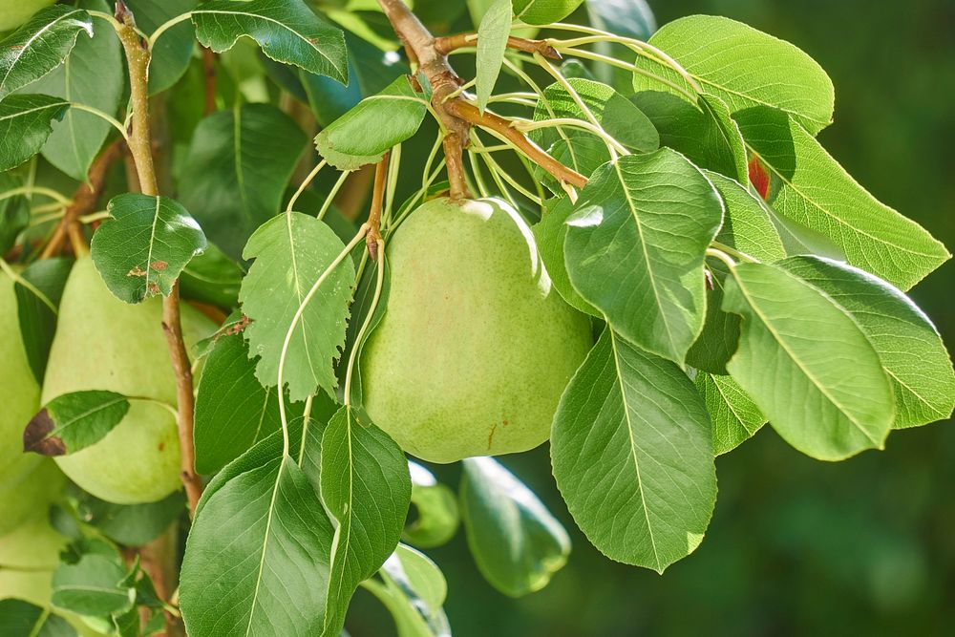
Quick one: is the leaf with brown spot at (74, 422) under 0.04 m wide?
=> yes
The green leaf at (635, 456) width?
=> about 0.049 m
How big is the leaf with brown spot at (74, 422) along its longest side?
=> about 0.043 m
